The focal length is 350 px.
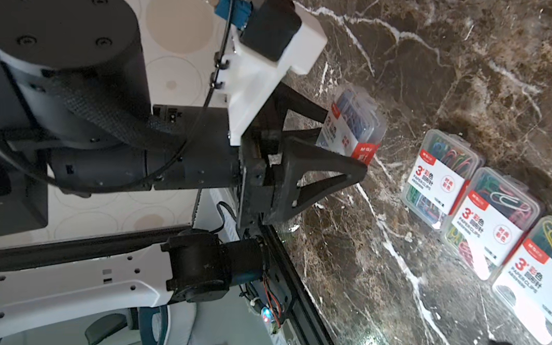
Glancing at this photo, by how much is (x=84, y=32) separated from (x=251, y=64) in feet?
0.254

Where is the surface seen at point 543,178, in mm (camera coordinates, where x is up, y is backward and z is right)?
(-5, -213, 191)

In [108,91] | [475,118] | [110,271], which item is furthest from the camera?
[110,271]

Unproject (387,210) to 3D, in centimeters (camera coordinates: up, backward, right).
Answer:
(-3.7, -34.9, 11.8)

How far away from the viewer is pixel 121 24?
190 mm

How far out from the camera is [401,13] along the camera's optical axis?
0.326 m

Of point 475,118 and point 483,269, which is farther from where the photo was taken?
point 475,118

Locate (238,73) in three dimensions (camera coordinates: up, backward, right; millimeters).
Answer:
(56, -219, -20)

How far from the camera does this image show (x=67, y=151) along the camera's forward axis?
9.29 inches

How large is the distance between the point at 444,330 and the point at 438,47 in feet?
0.790

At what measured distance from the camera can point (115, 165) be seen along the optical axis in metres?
0.244

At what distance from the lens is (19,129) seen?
207 millimetres

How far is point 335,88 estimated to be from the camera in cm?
42.4

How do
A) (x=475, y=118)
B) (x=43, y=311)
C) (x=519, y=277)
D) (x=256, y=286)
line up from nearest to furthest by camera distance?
(x=519, y=277), (x=475, y=118), (x=43, y=311), (x=256, y=286)

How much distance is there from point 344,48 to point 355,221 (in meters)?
0.192

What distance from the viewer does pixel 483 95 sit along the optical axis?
0.252 m

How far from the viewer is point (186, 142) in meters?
0.244

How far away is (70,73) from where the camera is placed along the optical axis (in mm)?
174

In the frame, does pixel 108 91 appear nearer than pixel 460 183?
Yes

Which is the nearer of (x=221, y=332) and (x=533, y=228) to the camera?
(x=533, y=228)

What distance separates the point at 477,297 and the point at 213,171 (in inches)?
9.04

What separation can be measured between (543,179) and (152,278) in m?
0.448

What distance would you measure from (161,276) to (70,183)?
0.271 meters
